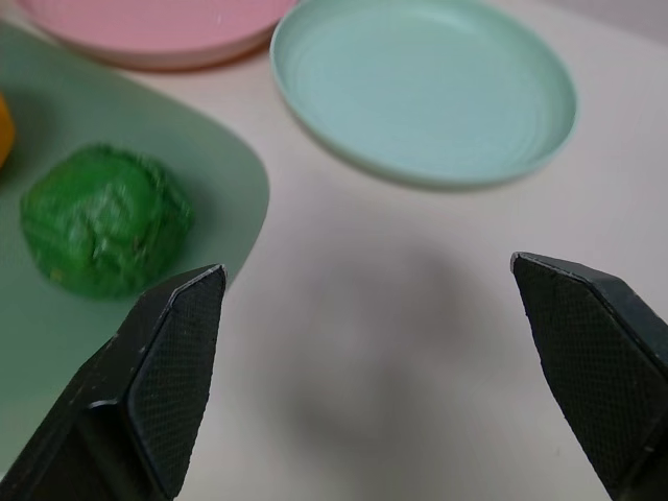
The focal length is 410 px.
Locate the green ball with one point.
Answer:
(104, 219)

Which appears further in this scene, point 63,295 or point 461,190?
point 461,190

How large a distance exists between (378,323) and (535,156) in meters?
0.152

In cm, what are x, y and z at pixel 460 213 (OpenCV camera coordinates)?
(7.4, -2.1, 23.0)

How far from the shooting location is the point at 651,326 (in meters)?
0.065

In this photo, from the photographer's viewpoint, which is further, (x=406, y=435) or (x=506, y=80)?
(x=506, y=80)

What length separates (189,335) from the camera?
77mm

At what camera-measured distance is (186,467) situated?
0.074m

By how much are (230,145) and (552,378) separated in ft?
0.674

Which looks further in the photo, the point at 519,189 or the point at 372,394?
the point at 519,189

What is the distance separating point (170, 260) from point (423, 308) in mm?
116

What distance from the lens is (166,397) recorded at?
0.067 metres

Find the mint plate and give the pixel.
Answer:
(423, 90)

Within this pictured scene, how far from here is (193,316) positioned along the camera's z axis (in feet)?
0.262

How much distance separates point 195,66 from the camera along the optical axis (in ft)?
0.886

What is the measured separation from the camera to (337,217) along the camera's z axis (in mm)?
220

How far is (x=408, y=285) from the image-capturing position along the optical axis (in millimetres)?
199

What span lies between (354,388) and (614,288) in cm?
11.6

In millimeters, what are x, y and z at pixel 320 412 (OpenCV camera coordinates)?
(-3, 64, 163)
